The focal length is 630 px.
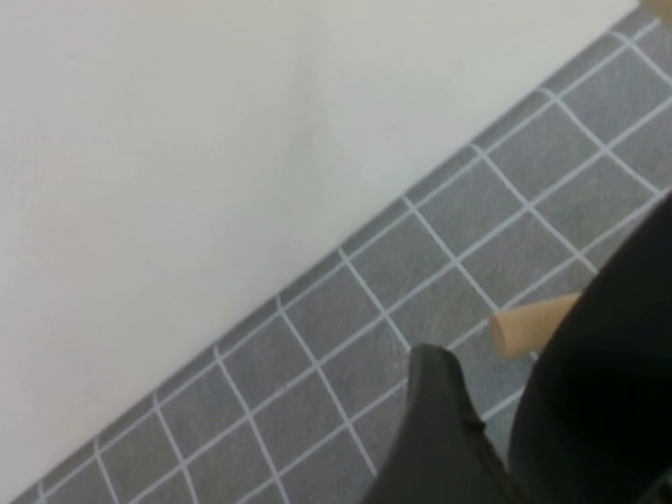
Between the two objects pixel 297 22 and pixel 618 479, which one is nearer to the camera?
pixel 618 479

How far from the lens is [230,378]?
1.254 ft

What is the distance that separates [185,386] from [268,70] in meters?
0.208

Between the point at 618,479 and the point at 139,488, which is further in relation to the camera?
the point at 139,488

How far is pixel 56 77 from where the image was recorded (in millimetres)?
236

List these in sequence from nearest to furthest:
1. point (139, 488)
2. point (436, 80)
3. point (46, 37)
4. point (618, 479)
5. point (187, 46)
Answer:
point (618, 479), point (46, 37), point (187, 46), point (436, 80), point (139, 488)

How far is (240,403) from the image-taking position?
0.371 metres

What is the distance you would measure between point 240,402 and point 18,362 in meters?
0.120

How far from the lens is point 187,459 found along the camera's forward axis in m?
0.371

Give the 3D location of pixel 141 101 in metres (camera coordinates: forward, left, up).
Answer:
(0.259, 0.076, 0.064)

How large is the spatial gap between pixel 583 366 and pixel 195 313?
29.2 cm

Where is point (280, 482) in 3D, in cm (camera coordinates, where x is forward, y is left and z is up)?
(33.8, 2.5, -11.8)

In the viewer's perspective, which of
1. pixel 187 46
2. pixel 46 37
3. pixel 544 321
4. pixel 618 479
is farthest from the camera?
pixel 187 46

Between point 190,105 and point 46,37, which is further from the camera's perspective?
point 190,105

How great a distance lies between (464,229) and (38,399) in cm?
25.7

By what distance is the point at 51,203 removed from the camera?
0.273 meters

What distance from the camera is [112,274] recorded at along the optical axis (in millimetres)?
320

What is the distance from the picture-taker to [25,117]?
241mm

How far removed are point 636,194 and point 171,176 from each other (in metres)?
0.229

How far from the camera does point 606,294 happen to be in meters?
0.099

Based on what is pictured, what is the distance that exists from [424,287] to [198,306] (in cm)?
13.0

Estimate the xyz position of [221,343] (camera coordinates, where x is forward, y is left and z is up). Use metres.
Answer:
(0.396, 0.067, -0.052)

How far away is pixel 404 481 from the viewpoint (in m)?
0.066
